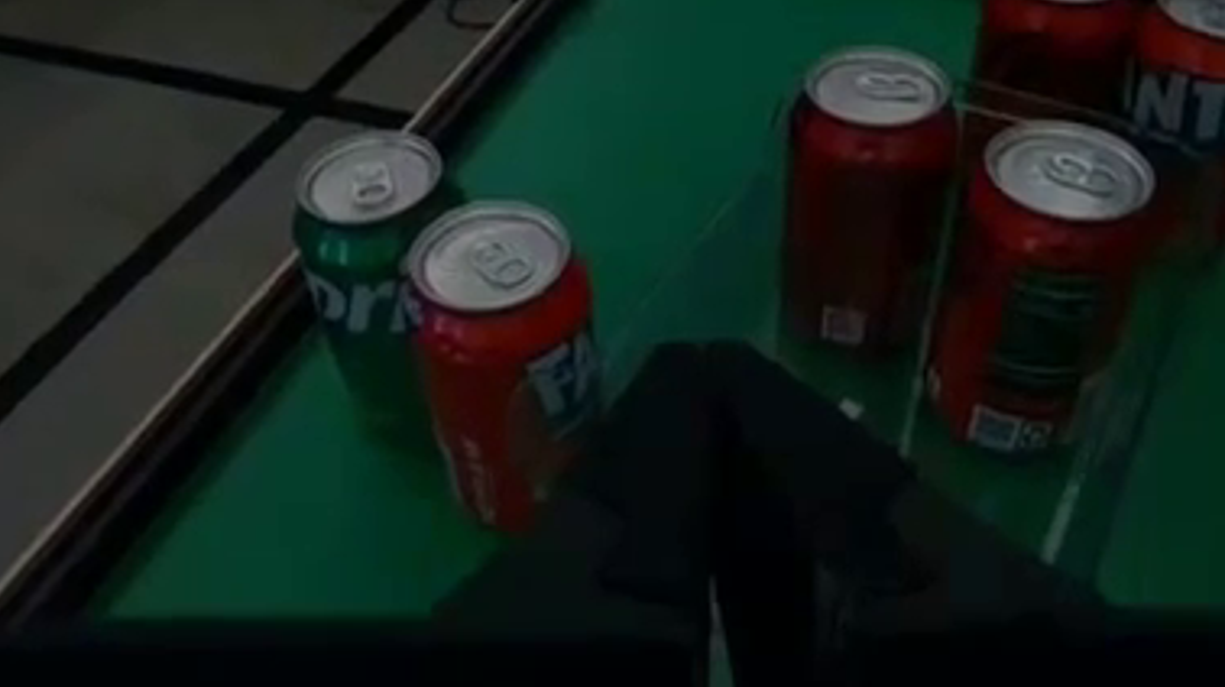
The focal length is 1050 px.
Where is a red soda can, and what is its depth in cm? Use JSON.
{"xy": [1051, 247], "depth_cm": 34.4}
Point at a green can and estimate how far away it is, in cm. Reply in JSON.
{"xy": [374, 186], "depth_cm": 38.9}
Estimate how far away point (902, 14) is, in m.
0.696
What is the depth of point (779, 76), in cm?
65.1
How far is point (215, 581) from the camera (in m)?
0.410
